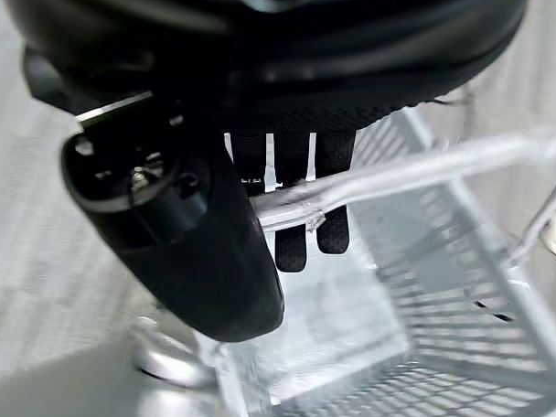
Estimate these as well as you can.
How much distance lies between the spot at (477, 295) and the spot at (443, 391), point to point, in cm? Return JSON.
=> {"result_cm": 12.4}
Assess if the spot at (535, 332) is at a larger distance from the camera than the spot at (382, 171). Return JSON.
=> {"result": true}
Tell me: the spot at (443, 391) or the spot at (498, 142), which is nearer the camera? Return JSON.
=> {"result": "spot at (498, 142)"}
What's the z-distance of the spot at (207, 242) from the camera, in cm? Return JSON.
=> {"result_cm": 6.2}
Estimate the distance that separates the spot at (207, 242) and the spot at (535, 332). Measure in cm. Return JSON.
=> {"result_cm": 28.5}
